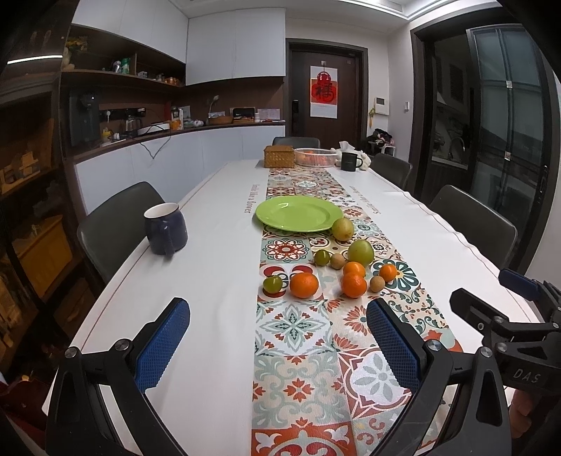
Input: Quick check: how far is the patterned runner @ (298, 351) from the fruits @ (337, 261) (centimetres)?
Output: 17.6
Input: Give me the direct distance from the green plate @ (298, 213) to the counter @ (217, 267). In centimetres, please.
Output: 27.5
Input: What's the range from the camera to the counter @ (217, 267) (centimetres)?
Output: 37.7
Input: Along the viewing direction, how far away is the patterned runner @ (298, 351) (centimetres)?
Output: 23.5
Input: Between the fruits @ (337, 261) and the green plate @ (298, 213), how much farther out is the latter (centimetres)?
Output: 20.5
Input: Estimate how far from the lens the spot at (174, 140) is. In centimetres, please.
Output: 142.3
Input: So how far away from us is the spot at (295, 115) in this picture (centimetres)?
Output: 226.0
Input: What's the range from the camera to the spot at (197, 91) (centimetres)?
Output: 190.7
